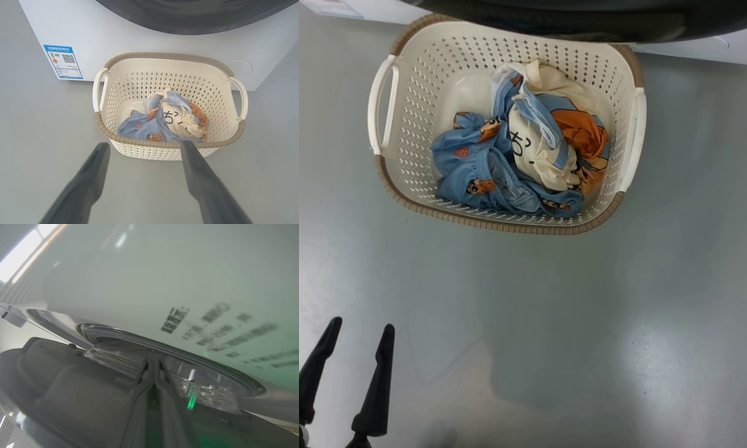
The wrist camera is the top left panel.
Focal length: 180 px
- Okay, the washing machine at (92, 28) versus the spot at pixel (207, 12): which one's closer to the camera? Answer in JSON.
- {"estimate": "spot at pixel (207, 12)"}
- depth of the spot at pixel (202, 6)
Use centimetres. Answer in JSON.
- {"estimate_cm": 28.7}
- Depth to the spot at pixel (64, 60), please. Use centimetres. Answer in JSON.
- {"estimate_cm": 43.4}
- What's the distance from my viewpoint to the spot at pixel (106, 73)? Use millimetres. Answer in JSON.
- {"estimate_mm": 374}
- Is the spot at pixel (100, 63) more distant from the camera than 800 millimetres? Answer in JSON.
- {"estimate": false}
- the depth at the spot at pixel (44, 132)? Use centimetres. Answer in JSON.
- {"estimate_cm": 44.0}
